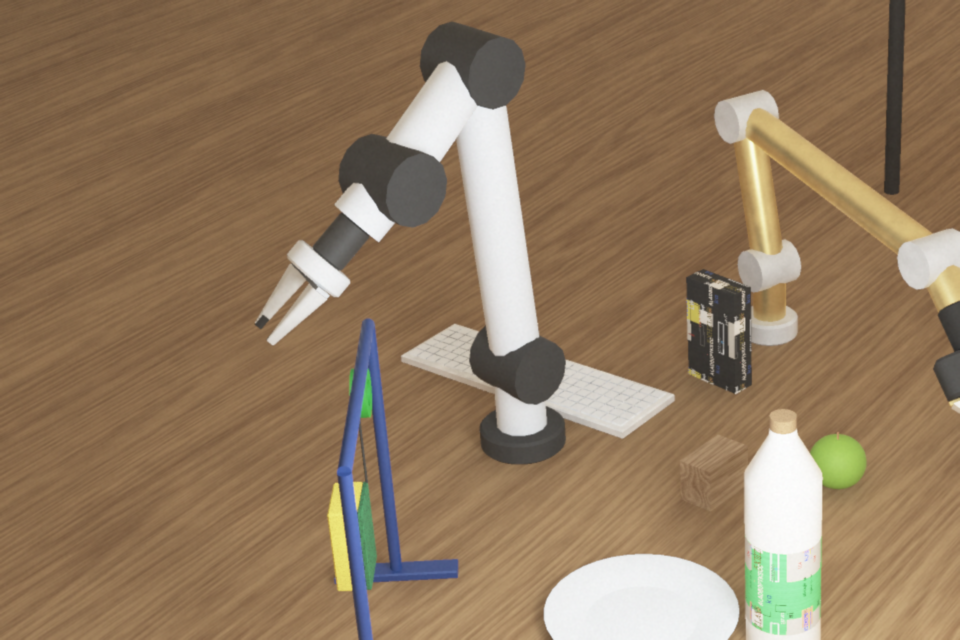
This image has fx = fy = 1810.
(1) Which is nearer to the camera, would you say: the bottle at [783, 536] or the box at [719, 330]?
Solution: The bottle
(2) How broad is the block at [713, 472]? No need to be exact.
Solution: 11 cm
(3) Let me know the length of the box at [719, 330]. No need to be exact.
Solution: 17 cm
